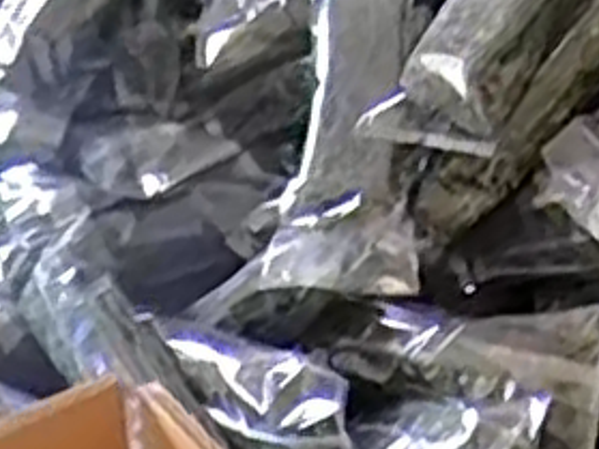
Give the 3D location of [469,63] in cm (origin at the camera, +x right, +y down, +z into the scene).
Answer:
(11.2, -10.7, 87.4)

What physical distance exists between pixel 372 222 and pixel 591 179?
0.15m

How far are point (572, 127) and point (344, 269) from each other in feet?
0.61

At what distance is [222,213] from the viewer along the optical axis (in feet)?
3.52

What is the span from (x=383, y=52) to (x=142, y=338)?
0.27 m

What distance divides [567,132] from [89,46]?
1.542 ft

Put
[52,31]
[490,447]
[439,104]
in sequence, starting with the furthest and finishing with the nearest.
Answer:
[52,31] → [439,104] → [490,447]

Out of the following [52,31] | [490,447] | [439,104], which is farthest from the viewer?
[52,31]

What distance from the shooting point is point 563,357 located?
0.84 meters

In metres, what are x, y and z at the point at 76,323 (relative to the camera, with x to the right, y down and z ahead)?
(-0.156, 0.069, 0.954)

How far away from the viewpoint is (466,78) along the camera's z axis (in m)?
0.87

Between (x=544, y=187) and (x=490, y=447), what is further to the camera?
(x=544, y=187)

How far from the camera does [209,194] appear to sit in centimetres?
108.0

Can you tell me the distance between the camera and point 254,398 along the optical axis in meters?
0.87

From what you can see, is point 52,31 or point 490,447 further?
point 52,31

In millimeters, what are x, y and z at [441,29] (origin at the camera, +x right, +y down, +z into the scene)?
(103, -143, 963)

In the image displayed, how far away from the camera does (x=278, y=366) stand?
0.87 metres

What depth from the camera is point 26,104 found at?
1.14m

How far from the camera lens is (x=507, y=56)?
0.91 meters

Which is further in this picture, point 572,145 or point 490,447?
point 572,145

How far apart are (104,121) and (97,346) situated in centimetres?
36.1

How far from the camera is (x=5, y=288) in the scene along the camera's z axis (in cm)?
103.9

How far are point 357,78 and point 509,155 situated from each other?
0.12m
